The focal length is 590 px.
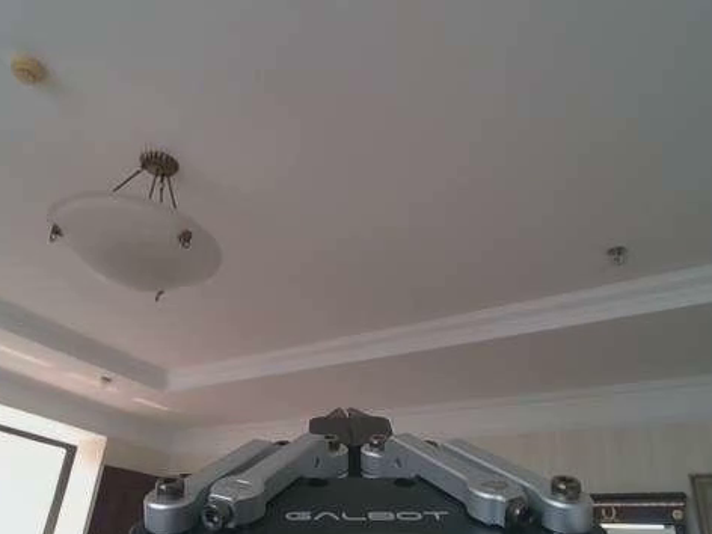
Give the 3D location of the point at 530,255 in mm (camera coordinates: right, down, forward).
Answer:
(729, -45, 2540)

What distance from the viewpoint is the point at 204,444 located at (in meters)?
5.057

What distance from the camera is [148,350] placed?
3.858m

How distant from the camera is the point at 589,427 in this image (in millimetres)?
3472

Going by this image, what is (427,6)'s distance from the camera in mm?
1550

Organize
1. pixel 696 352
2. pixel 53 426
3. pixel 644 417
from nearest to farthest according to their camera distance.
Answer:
pixel 696 352 < pixel 644 417 < pixel 53 426

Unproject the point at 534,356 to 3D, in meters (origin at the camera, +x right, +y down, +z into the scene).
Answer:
(0.937, 0.475, 3.156)

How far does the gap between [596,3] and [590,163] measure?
0.614m

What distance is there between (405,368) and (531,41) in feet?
7.194

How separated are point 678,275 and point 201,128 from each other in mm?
2043

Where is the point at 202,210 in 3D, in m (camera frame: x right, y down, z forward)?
(-0.626, -0.230, 2.390)

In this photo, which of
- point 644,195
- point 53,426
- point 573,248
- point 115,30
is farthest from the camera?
point 53,426

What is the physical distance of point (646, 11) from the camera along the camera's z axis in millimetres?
1533

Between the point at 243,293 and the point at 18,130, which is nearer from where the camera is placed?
the point at 18,130

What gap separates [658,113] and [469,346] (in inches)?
61.84

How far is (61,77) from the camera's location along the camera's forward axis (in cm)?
180.9

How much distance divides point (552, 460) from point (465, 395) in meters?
0.631

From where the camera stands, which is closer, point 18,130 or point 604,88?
point 604,88

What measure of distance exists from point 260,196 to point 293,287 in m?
0.738

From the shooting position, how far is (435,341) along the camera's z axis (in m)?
3.134

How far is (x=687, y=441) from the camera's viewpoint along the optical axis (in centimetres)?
318.1

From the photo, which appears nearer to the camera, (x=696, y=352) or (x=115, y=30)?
(x=115, y=30)

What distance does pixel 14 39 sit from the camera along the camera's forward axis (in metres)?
1.689
